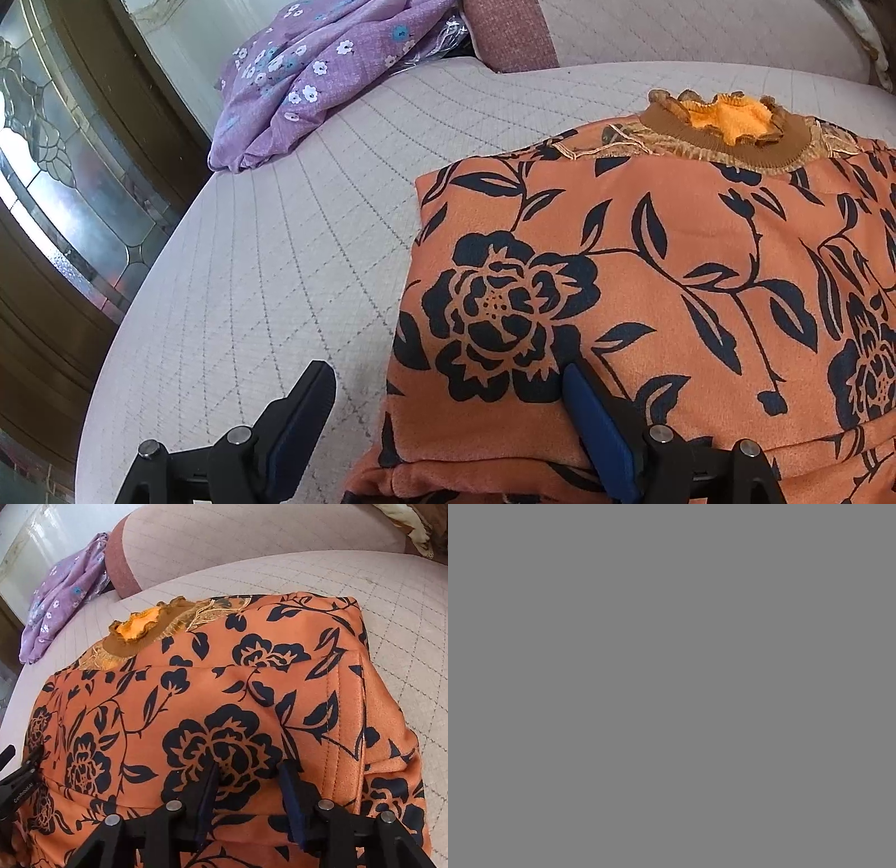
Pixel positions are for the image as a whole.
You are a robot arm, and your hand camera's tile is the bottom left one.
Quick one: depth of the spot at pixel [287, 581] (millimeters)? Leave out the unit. 246
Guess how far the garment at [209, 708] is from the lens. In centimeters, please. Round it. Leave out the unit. 14
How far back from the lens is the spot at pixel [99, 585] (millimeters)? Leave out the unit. 468
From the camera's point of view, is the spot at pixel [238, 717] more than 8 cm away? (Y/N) Y
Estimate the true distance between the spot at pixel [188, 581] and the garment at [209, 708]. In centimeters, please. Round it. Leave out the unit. 29
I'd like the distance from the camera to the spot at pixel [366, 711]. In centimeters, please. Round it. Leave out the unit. 10
